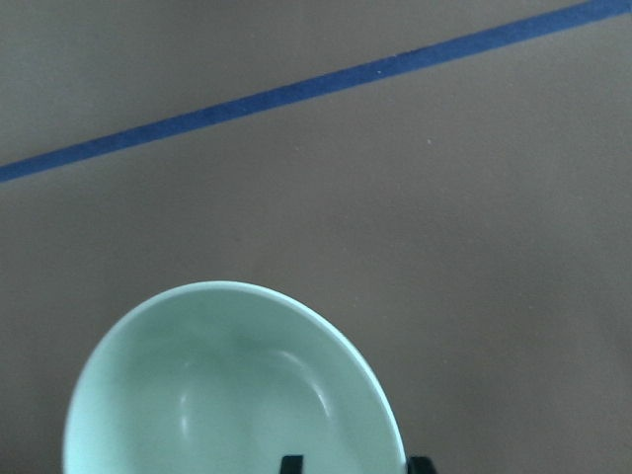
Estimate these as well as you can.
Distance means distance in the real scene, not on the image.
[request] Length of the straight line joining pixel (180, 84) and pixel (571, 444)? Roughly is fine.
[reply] 25 cm
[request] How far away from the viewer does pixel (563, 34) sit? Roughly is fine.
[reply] 20 cm
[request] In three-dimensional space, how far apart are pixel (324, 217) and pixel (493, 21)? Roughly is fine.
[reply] 12 cm
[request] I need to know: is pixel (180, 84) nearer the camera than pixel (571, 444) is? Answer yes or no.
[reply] no
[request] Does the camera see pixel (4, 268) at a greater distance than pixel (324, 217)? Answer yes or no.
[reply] yes
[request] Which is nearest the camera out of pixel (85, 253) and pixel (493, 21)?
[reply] pixel (493, 21)
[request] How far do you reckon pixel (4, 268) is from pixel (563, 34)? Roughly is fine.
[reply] 32 cm
